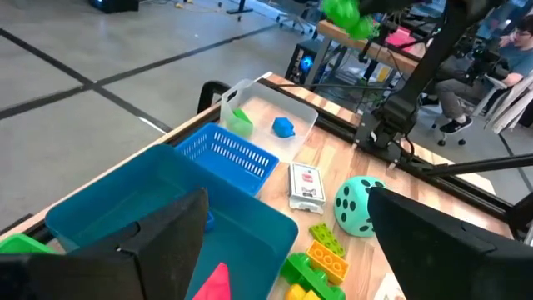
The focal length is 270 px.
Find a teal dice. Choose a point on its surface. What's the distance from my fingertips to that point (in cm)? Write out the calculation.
Where the fingertips would meet: pixel (293, 199), depth ≈ 11.0 cm
Teal dice: pixel (352, 216), depth ≈ 45.6 cm
Ahead = object depth − fingertip depth = 45.6 − 11.0 = 34.6 cm
Right of the fingertips ≈ 13.3 cm
Down from the fingertips ≈ 8.9 cm
Total distance = √(ahead² + right² + down²) = √(34.6² + 13.3² + 8.9²) = 38.1 cm
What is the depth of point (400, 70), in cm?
171.2
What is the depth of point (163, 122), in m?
1.87
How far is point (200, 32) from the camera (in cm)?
330.2
